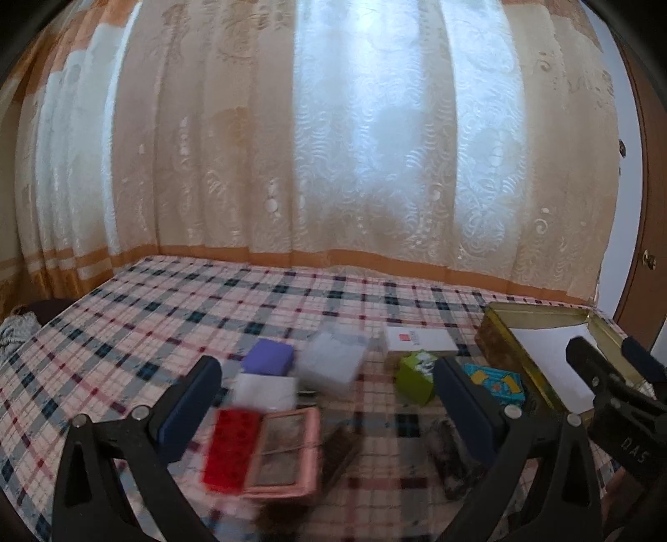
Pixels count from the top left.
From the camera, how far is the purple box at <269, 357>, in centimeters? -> 21.8
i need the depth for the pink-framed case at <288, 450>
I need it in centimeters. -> 12.9
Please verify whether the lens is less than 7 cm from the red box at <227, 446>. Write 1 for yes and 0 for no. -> 0
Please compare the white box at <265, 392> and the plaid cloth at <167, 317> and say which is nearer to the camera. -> white box
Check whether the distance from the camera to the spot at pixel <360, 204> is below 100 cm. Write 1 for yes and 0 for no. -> 1
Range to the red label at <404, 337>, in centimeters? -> 25.3
